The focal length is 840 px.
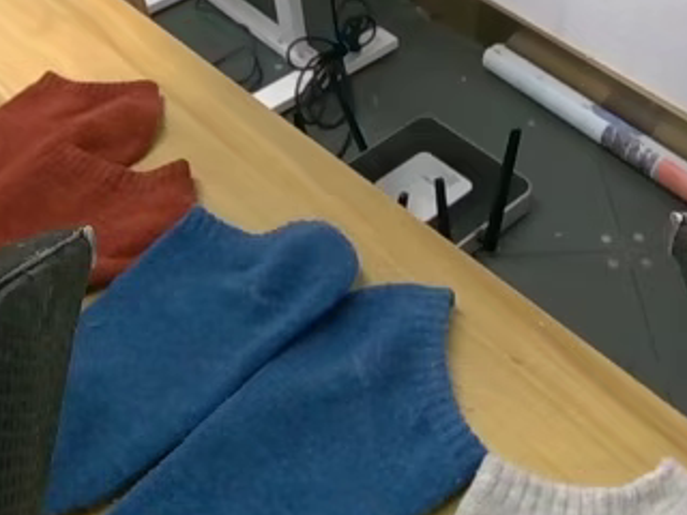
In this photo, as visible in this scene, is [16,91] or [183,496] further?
[16,91]

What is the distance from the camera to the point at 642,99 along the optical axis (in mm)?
1334

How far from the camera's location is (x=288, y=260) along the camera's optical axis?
35.1 cm

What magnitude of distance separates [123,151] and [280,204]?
0.299ft

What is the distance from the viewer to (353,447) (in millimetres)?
301

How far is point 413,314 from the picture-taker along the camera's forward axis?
0.327 meters

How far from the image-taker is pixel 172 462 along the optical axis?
1.011ft

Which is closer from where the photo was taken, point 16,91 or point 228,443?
point 228,443

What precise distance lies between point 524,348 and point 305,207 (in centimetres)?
11.8

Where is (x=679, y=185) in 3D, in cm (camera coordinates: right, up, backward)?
(50.2, 10.9, -126.8)

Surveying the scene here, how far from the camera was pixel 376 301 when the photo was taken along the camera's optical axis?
335mm

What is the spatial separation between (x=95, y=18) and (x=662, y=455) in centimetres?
39.6

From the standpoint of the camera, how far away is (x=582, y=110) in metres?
1.354

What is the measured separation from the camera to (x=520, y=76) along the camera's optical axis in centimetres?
142.8

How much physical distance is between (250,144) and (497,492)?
206mm

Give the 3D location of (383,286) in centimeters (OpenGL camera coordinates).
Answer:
(1.5, -1.1, -34.0)

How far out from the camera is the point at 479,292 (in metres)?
0.342

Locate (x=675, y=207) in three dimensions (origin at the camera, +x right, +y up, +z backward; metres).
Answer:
(0.487, 0.076, -1.249)

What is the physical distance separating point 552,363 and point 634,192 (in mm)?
1024

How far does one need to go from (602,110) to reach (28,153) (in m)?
1.138
